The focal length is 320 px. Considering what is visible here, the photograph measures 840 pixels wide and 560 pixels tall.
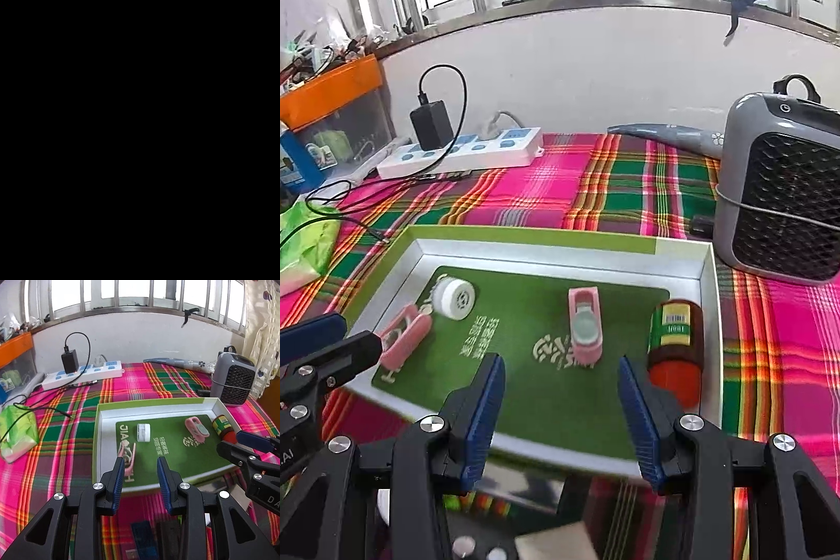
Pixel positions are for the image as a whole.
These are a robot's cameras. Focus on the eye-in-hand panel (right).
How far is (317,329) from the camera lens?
0.137 metres

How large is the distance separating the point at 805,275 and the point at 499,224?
0.259m

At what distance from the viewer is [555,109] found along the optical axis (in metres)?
0.527

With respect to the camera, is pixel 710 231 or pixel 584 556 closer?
pixel 584 556

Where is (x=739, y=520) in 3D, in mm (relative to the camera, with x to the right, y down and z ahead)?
(90, 119, 107)

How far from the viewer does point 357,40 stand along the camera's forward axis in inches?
15.46

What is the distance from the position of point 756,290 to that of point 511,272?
18.4 centimetres

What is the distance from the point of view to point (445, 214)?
1.026 ft

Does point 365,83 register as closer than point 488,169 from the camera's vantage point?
No

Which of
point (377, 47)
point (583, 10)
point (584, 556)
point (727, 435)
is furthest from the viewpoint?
point (377, 47)

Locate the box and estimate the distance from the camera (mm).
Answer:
[709, 297], 180 mm

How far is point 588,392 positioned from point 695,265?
11.0 cm

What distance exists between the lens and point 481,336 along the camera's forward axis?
207mm

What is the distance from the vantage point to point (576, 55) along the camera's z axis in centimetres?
44.7

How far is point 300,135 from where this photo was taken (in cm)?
42.8

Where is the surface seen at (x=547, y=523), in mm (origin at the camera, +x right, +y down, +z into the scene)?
(-6, 119, 124)

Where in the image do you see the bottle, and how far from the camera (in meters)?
(674, 343), 0.151 meters

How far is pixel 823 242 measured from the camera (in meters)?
0.160

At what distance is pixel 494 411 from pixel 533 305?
123 millimetres

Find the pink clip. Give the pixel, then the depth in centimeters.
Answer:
(586, 328), 17.5 centimeters
